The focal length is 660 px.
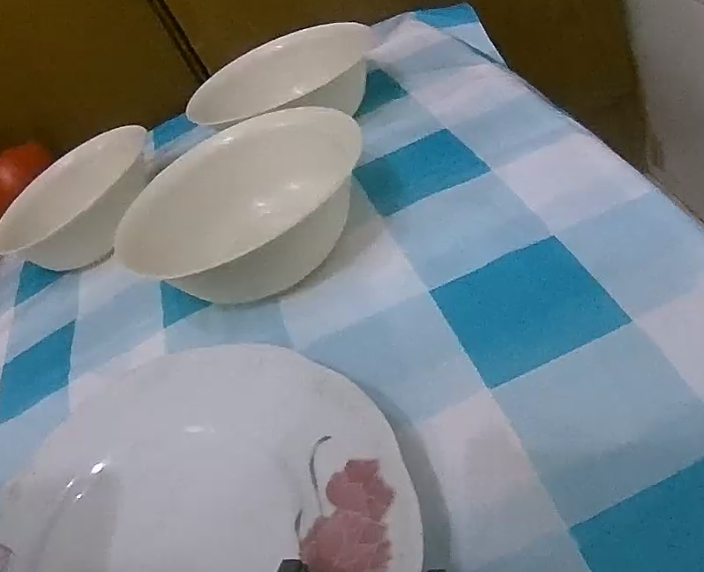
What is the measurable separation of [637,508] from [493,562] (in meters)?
0.043

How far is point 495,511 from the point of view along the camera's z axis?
0.177 metres

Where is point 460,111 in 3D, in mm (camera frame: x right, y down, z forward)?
(58, -97, 352)

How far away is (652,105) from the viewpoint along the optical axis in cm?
60.5

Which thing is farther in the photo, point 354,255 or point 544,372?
point 354,255

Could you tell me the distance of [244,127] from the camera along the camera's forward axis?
0.322m

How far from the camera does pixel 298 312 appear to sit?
27.3 centimetres

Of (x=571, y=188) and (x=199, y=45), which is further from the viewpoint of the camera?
(x=199, y=45)

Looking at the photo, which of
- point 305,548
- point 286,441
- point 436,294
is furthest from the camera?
point 436,294

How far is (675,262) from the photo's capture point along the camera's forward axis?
0.728 feet

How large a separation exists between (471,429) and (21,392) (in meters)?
0.242

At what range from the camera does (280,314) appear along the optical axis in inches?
10.91

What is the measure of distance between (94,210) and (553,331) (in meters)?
0.252

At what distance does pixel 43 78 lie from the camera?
1.542 ft

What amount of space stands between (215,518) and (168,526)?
0.055ft

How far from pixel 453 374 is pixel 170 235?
0.156 metres

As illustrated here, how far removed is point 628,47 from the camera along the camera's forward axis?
580 millimetres

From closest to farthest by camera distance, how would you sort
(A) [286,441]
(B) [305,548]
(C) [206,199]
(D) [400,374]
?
(B) [305,548] < (A) [286,441] < (D) [400,374] < (C) [206,199]

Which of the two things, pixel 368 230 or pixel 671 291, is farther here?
pixel 368 230

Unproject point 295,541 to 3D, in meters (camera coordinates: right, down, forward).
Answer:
(-0.015, 0.065, 0.161)

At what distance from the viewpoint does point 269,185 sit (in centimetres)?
32.0

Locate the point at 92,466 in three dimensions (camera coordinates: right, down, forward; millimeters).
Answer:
(-89, 58, 207)

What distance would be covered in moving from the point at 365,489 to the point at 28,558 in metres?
0.120
